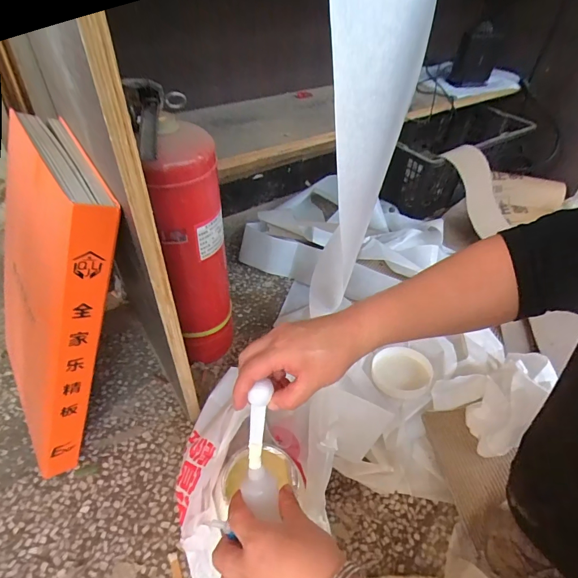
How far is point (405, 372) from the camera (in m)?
0.60
